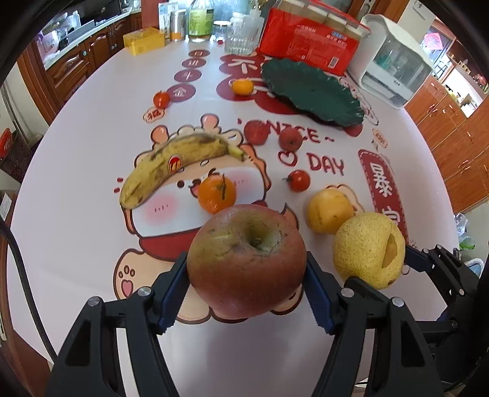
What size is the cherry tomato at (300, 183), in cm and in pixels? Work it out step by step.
Physical size ≈ 2.7 cm
Opposite edges: (292, 171), (305, 190)
Apparent size = √((305 - 292)² + (190 - 171)²) = 23 px
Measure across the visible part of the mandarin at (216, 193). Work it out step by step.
Physical size ≈ 3.8 cm
Opposite edges: (201, 207), (231, 180)
Apparent size = √((231 - 201)² + (207 - 180)²) = 40 px
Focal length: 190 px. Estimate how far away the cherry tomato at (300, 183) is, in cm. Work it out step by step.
Distance = focal length × physical size / apparent size = 190 × 2.7 / 23 = 22.3 cm
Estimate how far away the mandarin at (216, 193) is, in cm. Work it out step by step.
Distance = focal length × physical size / apparent size = 190 × 3.8 / 40 = 18.1 cm
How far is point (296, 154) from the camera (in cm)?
25.3
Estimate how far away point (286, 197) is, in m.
0.224
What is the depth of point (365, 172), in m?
0.273
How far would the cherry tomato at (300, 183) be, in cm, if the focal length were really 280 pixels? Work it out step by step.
Distance = focal length × physical size / apparent size = 280 × 2.7 / 23 = 32.9 cm
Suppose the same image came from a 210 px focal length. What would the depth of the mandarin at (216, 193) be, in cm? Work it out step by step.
Distance = focal length × physical size / apparent size = 210 × 3.8 / 40 = 19.9 cm
